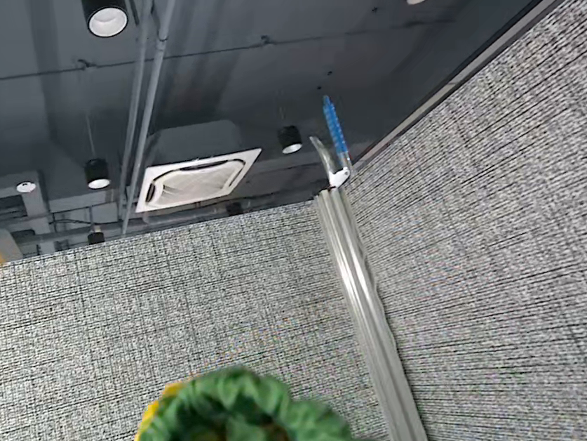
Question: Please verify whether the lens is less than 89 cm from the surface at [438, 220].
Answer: Yes

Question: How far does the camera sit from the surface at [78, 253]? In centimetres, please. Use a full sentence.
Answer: The surface at [78, 253] has a depth from the camera of 66.3 cm.

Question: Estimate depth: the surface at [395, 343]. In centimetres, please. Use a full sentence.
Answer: Along the camera's viewing axis, the surface at [395, 343] is 80.0 cm out.

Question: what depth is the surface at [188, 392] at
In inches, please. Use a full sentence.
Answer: The surface at [188, 392] has a depth from the camera of 3.5 in.

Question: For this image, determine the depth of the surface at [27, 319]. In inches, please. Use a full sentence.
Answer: From where the picture was taken, the surface at [27, 319] is about 23.9 in away.

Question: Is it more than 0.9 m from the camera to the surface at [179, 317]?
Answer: No

